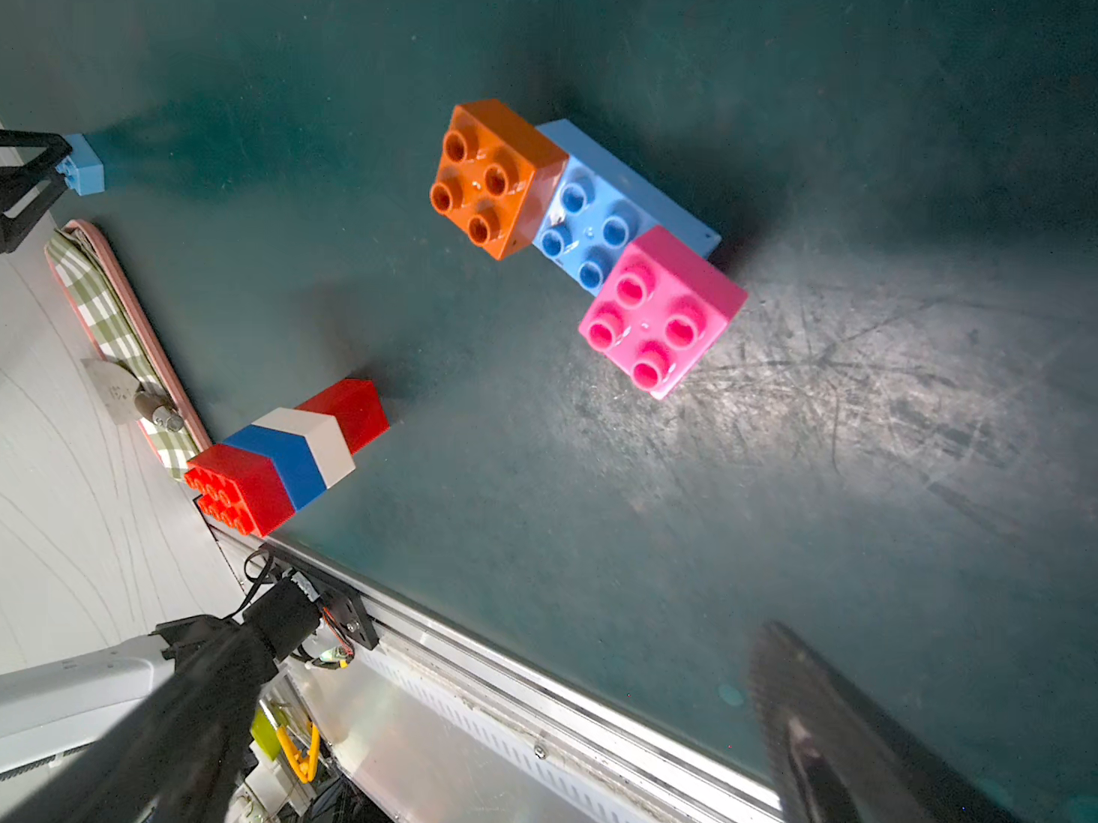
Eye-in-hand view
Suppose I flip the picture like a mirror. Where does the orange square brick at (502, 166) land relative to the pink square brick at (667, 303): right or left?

right

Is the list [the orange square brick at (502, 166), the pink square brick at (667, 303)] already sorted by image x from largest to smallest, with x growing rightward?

no

